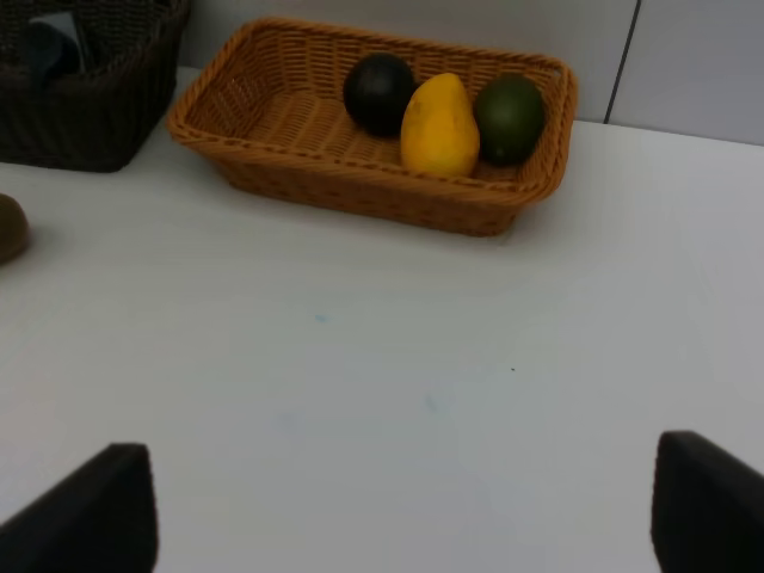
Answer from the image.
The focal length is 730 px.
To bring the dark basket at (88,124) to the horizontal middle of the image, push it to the right.
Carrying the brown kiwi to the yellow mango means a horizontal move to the right in the frame.
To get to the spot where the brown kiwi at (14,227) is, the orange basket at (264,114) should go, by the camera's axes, 15.8 cm to the left, 11.4 cm down and 13.2 cm back.
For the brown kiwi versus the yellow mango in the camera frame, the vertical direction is down.
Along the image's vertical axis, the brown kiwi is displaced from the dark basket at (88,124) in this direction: down.
